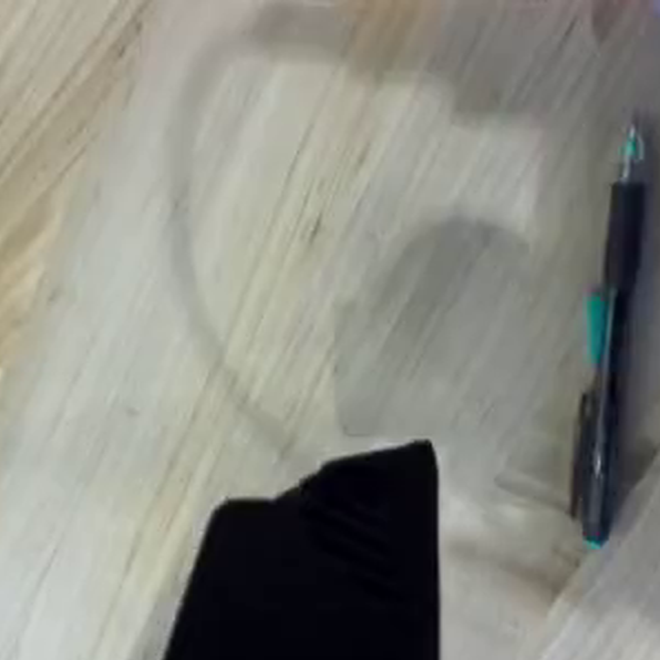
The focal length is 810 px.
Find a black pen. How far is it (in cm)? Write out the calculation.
Location: (610, 302)
Endpoints: (589, 543), (629, 124)
Apparent span = √((629 - 589)² + (543 - 124)²) = 421 px
Actual span ≈ 14.6 cm
Distance from the camera = focal length × actual span / apparent span = 810 × 14.6 / 421 = 28.1 cm
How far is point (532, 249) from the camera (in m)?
0.276
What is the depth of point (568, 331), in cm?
28.3
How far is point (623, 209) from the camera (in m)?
0.261
